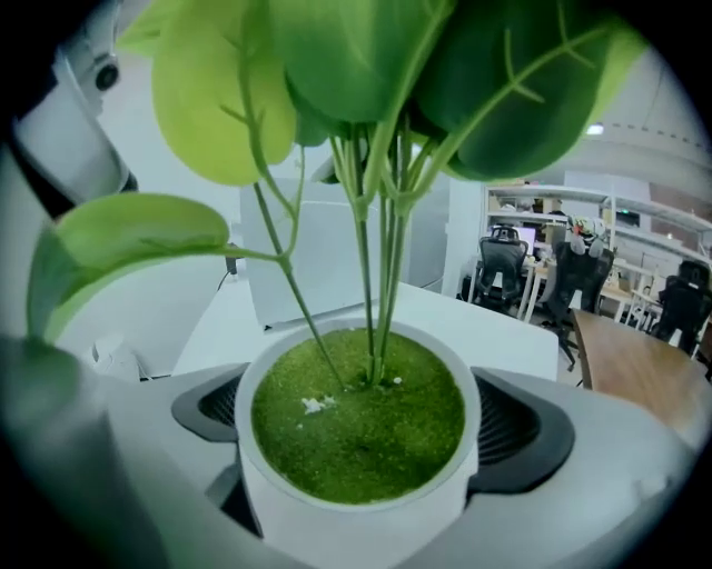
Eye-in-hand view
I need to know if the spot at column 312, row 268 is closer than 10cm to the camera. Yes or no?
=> no
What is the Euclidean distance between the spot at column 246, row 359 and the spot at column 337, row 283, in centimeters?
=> 19.5
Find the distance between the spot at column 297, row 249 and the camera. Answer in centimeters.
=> 25.8
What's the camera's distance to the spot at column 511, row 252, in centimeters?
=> 127.3
